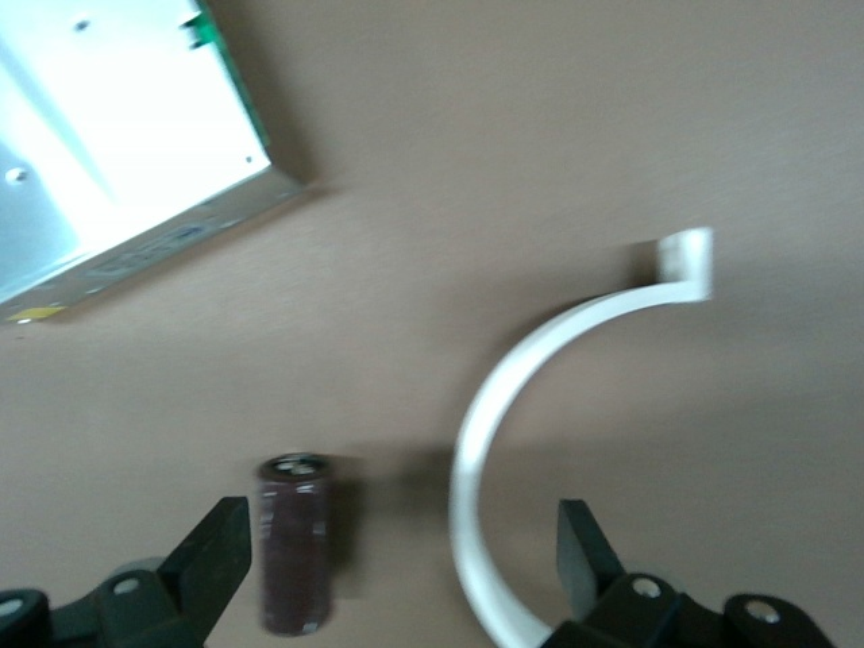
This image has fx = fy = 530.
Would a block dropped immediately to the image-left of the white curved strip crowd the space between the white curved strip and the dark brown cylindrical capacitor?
Yes
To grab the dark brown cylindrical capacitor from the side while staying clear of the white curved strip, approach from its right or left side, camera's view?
Left
